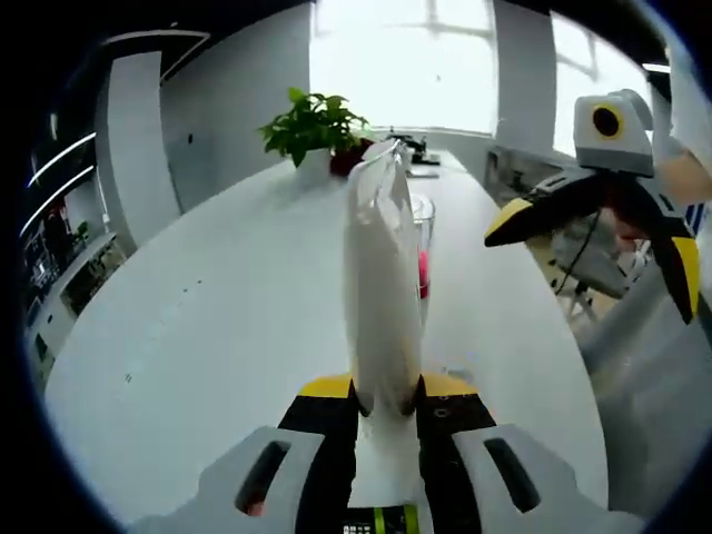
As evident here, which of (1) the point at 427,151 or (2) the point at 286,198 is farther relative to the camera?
(1) the point at 427,151

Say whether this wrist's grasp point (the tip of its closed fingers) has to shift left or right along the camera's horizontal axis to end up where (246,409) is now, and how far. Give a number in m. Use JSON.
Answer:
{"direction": "left", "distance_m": 0.127}

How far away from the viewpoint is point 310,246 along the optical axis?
0.41 metres

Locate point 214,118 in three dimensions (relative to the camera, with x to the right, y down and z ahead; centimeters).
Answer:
(-182.6, -171.5, 167.1)

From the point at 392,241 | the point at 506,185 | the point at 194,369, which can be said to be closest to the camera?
the point at 392,241

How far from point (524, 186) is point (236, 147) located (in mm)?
2874

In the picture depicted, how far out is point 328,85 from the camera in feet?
5.18

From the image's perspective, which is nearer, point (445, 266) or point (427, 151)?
point (445, 266)

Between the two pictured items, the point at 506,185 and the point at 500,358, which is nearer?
the point at 500,358

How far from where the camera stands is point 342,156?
2.720 ft

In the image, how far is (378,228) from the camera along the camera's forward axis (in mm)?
60

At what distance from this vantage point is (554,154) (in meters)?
1.61

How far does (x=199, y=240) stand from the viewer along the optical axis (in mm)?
483

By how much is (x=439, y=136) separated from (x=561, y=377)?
2110 mm

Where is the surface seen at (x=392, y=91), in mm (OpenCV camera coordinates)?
(109, -1595, 1606)

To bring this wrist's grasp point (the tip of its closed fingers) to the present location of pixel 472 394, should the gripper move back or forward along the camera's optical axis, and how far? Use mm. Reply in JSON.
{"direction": "back", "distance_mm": 42}

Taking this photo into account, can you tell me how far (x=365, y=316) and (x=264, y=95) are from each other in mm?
2593

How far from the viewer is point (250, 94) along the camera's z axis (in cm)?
157.1

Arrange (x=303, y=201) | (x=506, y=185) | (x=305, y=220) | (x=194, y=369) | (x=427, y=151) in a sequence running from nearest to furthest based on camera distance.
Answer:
1. (x=194, y=369)
2. (x=305, y=220)
3. (x=303, y=201)
4. (x=427, y=151)
5. (x=506, y=185)

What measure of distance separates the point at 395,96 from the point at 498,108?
0.93m

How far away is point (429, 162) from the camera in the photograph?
1.01 m

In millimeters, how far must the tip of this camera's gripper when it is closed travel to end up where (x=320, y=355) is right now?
127

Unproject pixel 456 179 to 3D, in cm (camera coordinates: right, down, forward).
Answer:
(28.1, -34.4, 77.8)

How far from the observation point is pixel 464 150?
1827 mm

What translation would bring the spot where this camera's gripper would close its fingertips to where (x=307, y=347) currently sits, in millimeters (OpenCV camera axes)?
(-76, 29, 114)

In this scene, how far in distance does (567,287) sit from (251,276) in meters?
1.74

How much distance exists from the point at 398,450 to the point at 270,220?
54.9 cm
